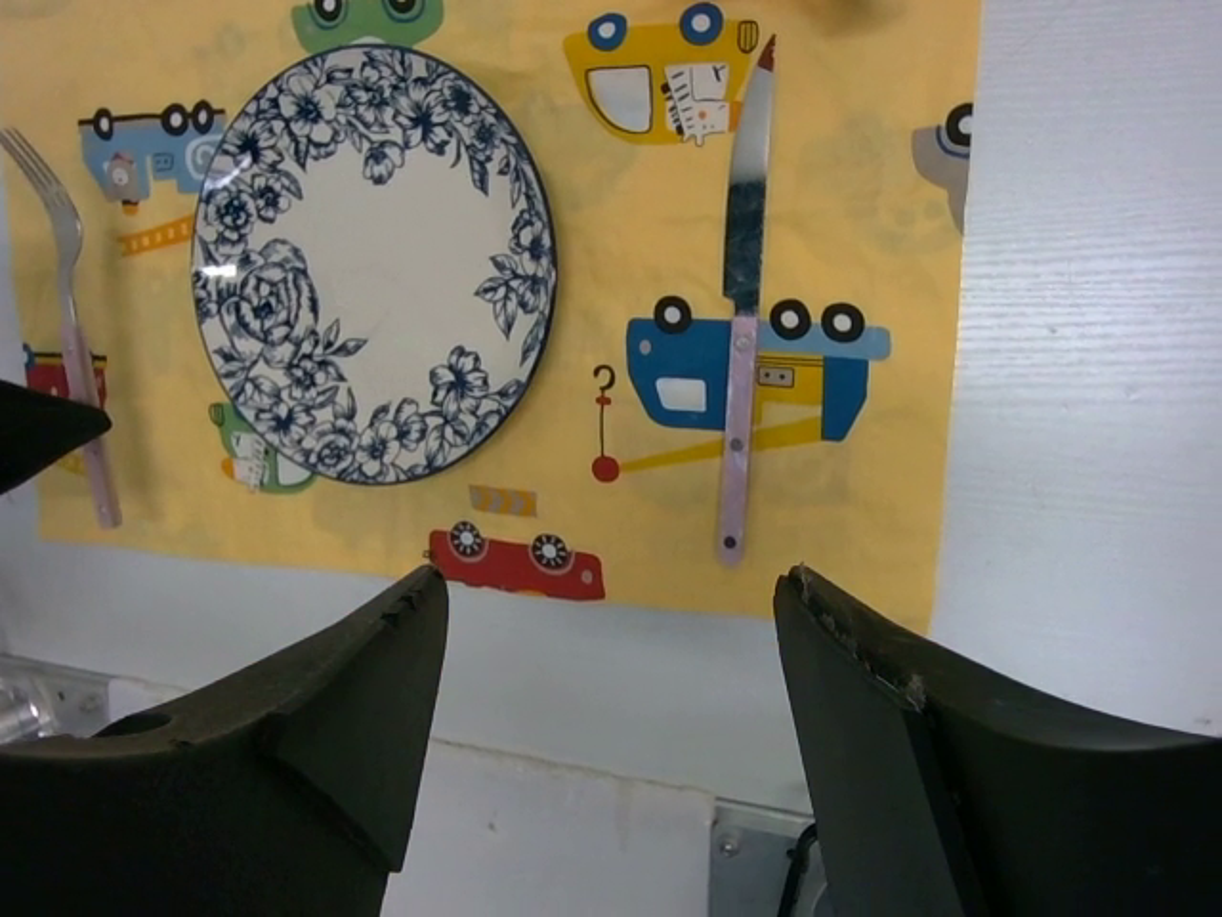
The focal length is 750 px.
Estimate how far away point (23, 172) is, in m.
0.46
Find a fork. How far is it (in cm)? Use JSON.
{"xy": [65, 220], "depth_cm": 45.6}
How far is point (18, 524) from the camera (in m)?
0.51
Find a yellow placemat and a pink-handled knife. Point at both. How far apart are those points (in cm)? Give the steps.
Yellow placemat: pixel (604, 478), depth ≈ 36.7 cm
Pink-handled knife: pixel (749, 163), depth ≈ 32.7 cm
Offset across the image ≈ 15.3 cm
Depth offset = 36.7 - 32.7 = 4.0 cm
Straight-line distance = √(offset across the image² + depth offset²) = √(15.3² + 4.0²) = 15.8 cm
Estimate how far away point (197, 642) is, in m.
0.47
